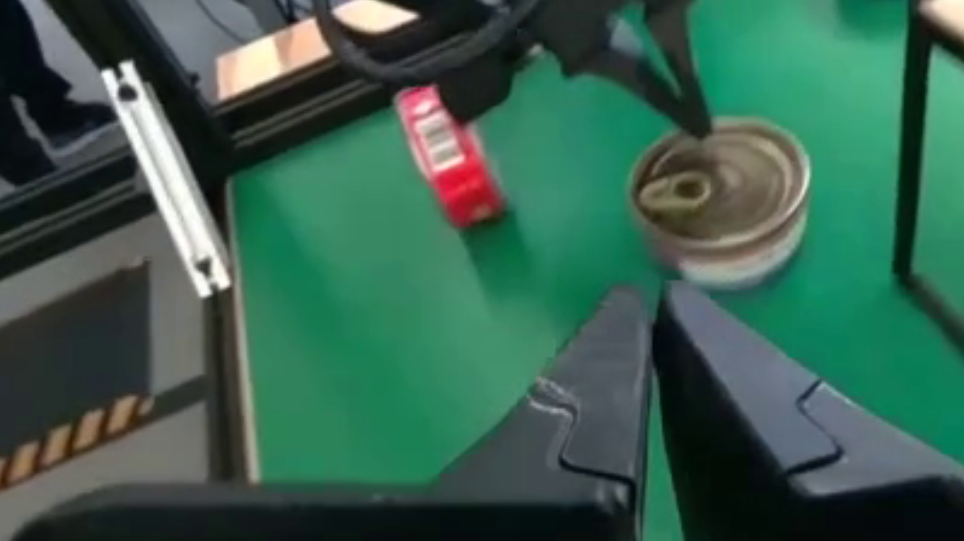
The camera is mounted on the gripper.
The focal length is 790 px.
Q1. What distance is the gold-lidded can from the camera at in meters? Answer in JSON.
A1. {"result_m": 0.393}

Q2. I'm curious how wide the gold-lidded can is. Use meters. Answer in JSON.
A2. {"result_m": 0.088}

